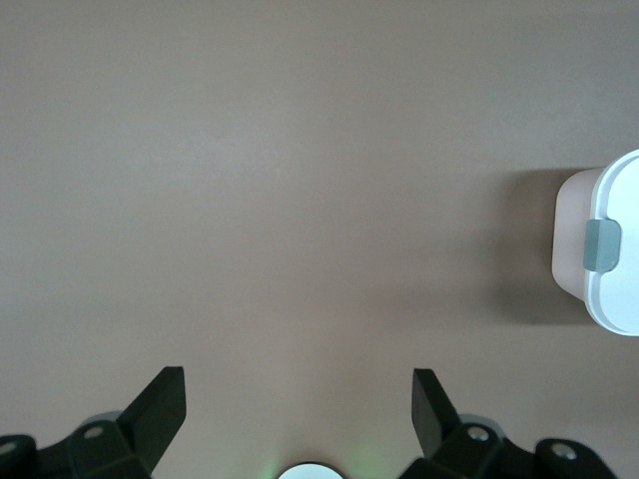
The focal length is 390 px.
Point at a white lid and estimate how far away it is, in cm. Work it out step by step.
Location: (611, 258)
Edge pixels: (611, 164), (611, 330)
Size in pixels = 330 − 164 = 166 px
Real size ≈ 21.2 cm
Depth = focal length × real size / size in pixels = 390 × 21.2 / 166 = 49.8 cm
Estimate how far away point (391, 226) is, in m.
0.639
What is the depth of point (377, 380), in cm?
67.7
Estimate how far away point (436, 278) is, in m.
0.648
